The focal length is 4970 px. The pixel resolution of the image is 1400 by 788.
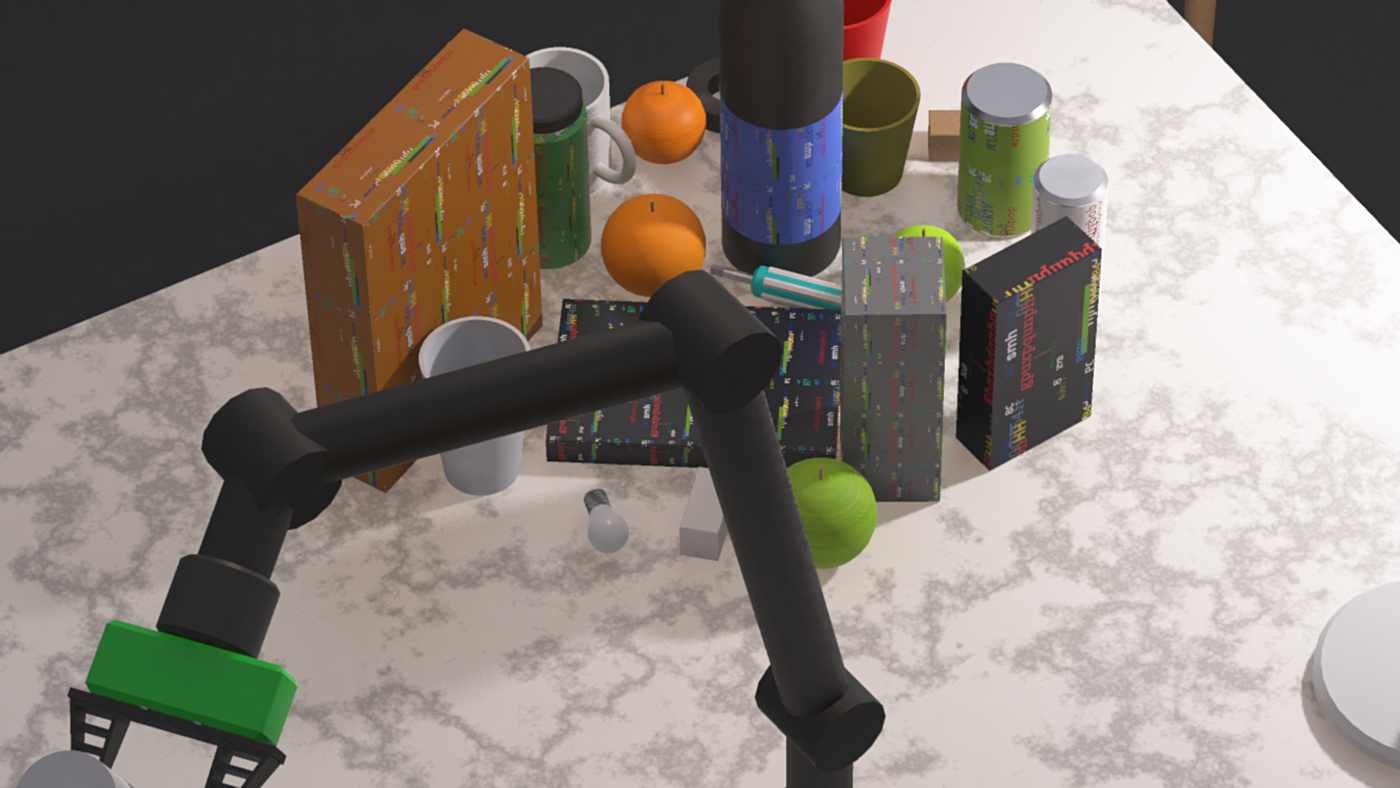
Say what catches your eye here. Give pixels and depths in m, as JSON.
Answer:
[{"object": "box", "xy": [1027, 342], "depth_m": 3.429}, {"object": "block", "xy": [703, 520], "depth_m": 3.434}]

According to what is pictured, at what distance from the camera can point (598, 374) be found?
9.275 feet

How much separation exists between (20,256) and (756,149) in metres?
1.213

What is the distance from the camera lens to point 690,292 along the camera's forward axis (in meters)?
2.833

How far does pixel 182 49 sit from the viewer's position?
186.62 inches

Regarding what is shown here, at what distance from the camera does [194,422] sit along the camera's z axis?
3.544 meters

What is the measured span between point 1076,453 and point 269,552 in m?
0.854

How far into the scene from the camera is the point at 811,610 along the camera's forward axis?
9.991ft

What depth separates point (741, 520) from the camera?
295.6 cm

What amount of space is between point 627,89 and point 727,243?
1077 millimetres

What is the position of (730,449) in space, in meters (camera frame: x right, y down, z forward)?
(0.018, 0.032, 2.895)

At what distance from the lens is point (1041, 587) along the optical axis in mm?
3428

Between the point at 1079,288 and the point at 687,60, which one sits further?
the point at 687,60

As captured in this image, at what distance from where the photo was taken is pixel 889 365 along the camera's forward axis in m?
3.381

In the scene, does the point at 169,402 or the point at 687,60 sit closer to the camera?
the point at 169,402

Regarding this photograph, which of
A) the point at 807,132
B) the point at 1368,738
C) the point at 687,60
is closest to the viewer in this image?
the point at 1368,738

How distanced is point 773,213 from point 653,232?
0.088 meters

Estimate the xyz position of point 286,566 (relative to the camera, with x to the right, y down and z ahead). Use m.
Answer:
(-0.287, 0.120, 3.450)
